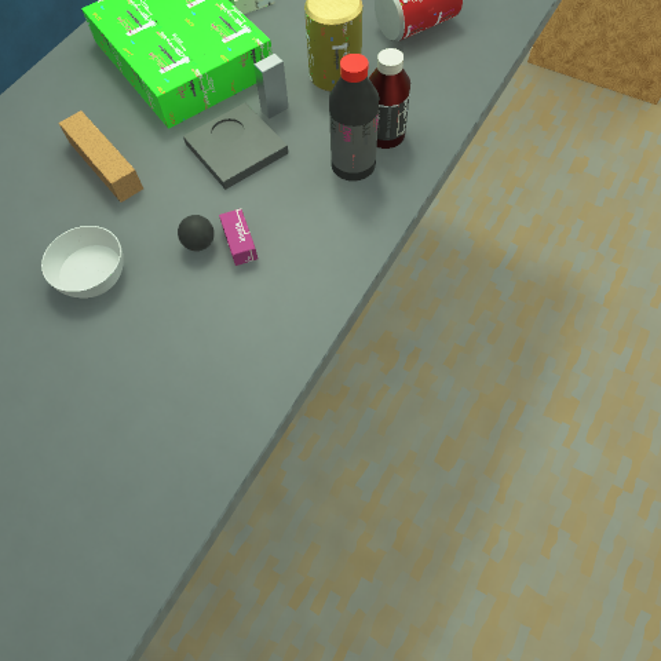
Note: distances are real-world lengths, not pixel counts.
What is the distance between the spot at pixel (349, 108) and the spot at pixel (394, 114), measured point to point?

10 cm.

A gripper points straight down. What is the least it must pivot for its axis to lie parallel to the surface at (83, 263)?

90°.

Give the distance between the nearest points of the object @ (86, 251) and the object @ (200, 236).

7 cm.

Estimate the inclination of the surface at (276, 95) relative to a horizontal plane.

90°.

